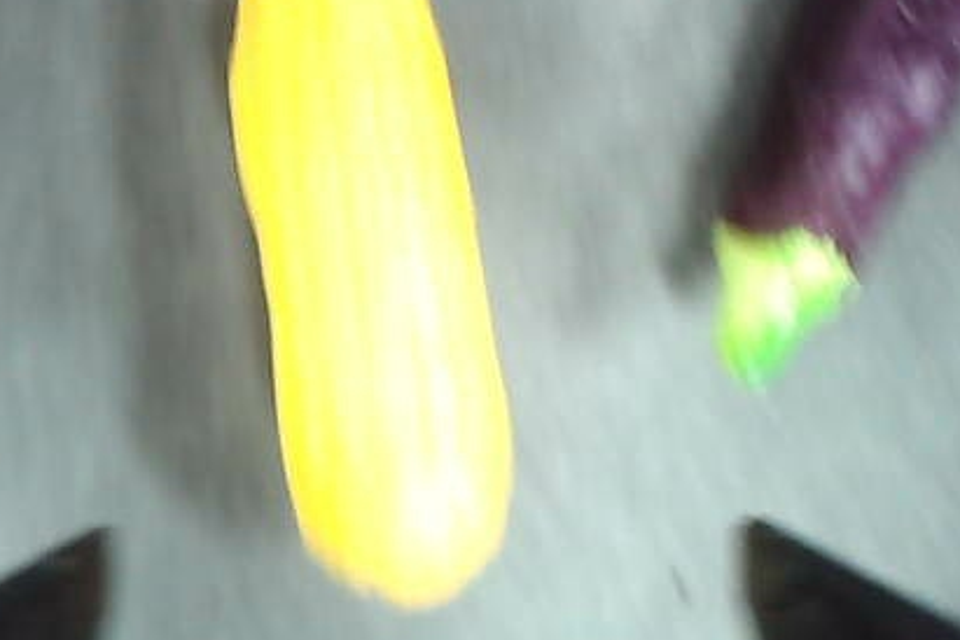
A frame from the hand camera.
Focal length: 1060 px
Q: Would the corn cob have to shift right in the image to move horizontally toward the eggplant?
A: Yes.
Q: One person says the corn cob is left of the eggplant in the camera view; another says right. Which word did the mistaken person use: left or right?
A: Right.
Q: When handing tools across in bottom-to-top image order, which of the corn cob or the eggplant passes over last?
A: The eggplant.
